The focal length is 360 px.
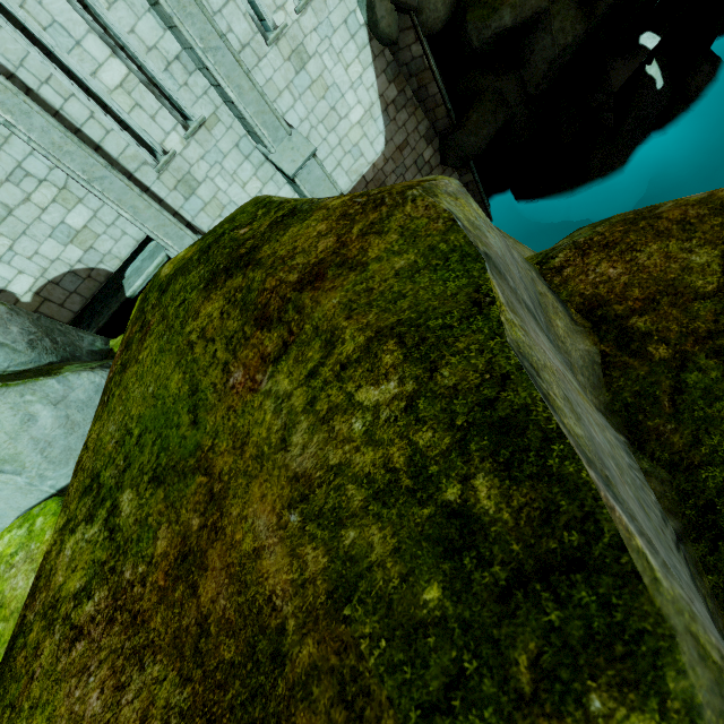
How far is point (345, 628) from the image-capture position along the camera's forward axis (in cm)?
89

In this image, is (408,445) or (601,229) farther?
(601,229)

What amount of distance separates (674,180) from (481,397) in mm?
16608

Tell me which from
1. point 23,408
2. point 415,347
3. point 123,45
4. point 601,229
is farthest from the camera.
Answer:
point 123,45

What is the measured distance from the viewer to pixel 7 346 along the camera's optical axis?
507 cm

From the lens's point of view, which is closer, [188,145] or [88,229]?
[188,145]

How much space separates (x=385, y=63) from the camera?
8938mm

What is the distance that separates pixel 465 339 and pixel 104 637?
66.6 inches

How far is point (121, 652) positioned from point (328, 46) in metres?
10.6

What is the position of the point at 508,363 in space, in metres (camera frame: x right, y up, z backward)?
(0.42, 0.00, -1.04)

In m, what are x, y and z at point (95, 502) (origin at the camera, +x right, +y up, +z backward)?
(-1.28, -0.68, -1.74)

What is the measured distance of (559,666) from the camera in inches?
26.4

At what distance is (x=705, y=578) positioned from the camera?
1.40 m

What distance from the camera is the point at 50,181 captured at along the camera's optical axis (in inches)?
285

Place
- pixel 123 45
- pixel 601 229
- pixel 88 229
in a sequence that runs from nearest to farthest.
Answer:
pixel 601 229, pixel 123 45, pixel 88 229

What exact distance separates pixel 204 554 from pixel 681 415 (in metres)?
2.15

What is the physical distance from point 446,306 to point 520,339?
0.85 feet

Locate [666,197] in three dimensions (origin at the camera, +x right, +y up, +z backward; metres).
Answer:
(10.63, 5.74, -12.62)

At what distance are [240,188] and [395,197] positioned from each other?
8.07m

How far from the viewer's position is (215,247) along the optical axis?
7.14 ft

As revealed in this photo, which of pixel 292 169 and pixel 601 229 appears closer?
pixel 601 229

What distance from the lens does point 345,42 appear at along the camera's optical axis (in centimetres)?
826

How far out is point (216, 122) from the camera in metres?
7.57
